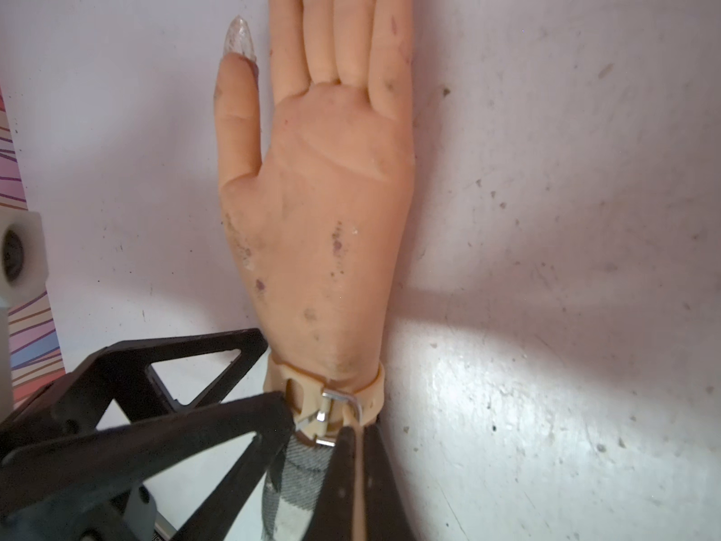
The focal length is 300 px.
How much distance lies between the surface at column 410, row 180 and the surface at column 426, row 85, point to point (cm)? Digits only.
3.4
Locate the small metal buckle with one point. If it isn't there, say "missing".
column 326, row 405
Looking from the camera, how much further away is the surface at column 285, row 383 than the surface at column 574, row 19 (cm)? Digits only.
4.0
